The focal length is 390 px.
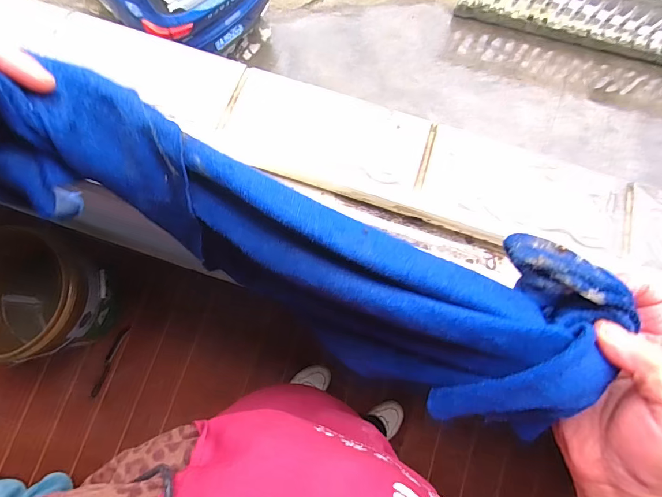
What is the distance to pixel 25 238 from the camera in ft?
3.345

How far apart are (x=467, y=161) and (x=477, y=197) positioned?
0.130 feet

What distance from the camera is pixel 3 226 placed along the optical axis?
0.954 m

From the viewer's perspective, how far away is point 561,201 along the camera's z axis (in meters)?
0.395

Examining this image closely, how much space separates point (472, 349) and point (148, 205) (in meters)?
0.212

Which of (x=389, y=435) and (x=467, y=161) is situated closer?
(x=467, y=161)

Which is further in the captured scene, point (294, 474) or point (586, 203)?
point (586, 203)

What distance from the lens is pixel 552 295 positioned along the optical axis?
22.0 centimetres

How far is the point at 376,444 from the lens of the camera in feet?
1.415

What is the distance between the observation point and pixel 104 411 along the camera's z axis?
1.161 m

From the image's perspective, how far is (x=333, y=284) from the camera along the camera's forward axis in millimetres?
240

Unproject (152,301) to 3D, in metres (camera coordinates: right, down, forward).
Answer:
(-0.564, 0.168, 1.207)

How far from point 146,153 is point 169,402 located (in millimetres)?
1157

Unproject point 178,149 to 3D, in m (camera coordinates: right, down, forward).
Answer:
(-0.087, -0.056, 0.218)

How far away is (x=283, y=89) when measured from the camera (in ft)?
1.350

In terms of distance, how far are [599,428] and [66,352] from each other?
4.437 feet

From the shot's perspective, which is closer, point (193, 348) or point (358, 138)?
point (358, 138)

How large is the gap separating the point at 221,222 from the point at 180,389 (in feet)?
3.638

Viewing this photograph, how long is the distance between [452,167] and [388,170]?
6.3 centimetres

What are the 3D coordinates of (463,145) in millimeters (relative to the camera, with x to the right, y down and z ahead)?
(132, -104, 404)

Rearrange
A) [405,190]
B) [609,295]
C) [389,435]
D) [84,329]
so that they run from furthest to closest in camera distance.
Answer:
[389,435], [84,329], [405,190], [609,295]

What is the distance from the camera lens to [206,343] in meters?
1.199

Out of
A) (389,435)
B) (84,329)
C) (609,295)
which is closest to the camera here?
(609,295)
